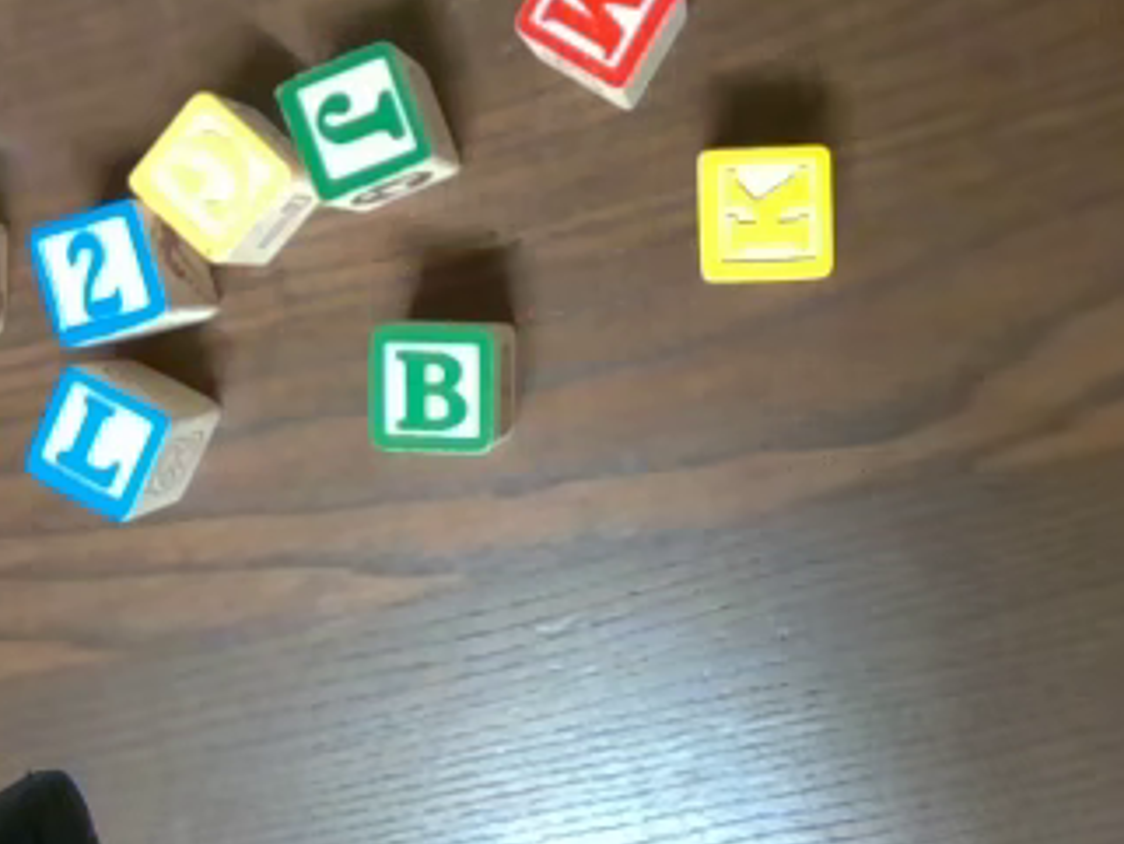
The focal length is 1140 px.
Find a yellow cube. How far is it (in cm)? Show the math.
Pixel: (768, 183)
Endpoints: (765, 148), (765, 281)
Span in the image = 281 - 148 = 133 px
Physical span ≈ 3.0 cm
Depth = focal length * physical span / span in the image = 1140 * 3.0 / 133 = 25.7 cm
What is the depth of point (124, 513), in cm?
28.3
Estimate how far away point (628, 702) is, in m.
0.310
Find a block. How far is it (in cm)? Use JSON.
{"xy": [604, 8], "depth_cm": 26.0}
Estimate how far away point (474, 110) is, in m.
0.296
